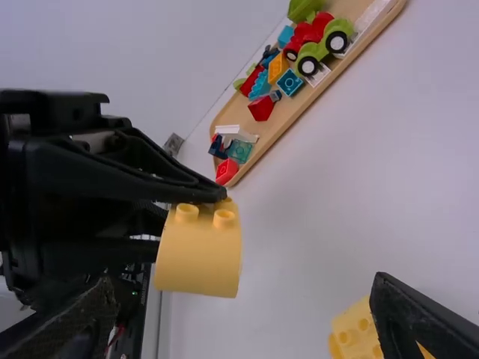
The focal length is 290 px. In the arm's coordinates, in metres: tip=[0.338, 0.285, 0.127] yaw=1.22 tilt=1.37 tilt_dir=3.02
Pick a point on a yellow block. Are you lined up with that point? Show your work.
Yellow block: pixel (198, 258)
Going straight down, the gripper lands: below the picture
Error right in the picture ≈ -0.015 m
Error up in the picture ≈ 0.016 m
Picture right, in the arm's axes = (cos(yaw), sin(yaw)) = (cos(1.22), sin(1.22)) = (0.344, 0.939)
Picture up, in the arm's axes = (-sin(yaw), cos(yaw)) = (-0.939, 0.344)
Move = error right * picture right + error up * picture up = -0.015 * (0.344, 0.939) + 0.016 * (-0.939, 0.344) = (-0.020, -0.009) m
New position = tip + move = (0.338, 0.285) + (-0.020, -0.009) = (0.318, 0.276) m
Length of the move = sqrt((-0.020)^2 + (-0.009)^2) = 0.022 m
Lined up (within 0.02 m)? 0.022 >= 0.02, so no
